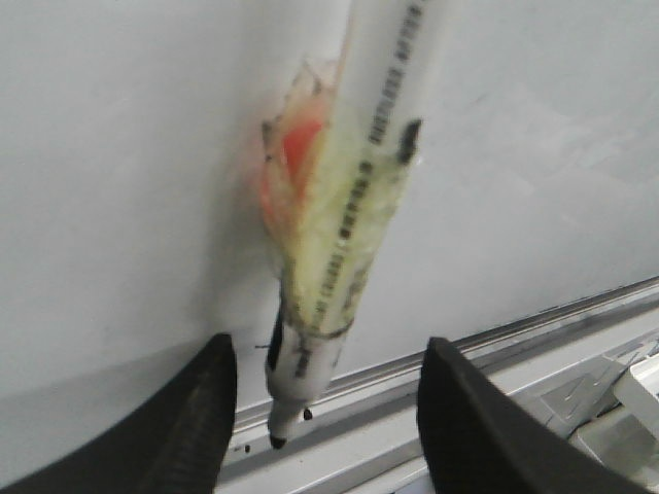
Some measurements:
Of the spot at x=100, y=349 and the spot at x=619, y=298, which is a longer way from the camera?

the spot at x=619, y=298

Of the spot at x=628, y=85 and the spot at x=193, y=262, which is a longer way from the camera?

the spot at x=628, y=85

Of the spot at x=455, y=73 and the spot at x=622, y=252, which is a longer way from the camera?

the spot at x=622, y=252

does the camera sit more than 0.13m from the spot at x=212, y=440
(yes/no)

no

